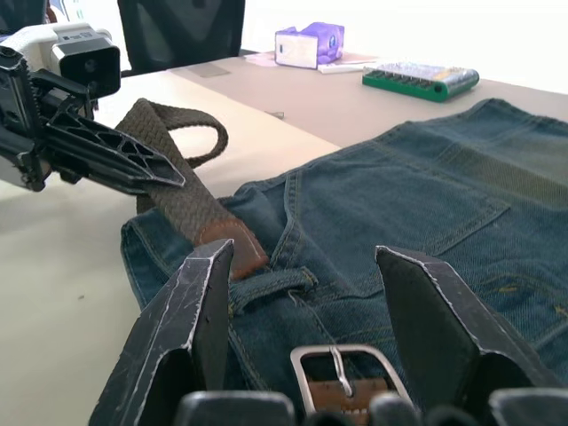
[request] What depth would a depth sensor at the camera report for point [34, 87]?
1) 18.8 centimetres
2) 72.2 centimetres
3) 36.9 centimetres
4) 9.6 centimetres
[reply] 1)
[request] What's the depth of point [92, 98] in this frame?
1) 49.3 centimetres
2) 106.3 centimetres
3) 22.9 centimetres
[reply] 3)
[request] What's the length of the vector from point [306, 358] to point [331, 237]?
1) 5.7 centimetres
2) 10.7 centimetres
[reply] 2)
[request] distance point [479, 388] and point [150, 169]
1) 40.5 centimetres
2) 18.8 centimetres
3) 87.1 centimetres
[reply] 2)
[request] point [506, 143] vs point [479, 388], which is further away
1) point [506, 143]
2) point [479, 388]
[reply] 1)
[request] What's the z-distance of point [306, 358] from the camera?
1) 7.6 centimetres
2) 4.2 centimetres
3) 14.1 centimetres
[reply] 3)
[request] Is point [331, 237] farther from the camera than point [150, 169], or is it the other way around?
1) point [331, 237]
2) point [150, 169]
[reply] 1)
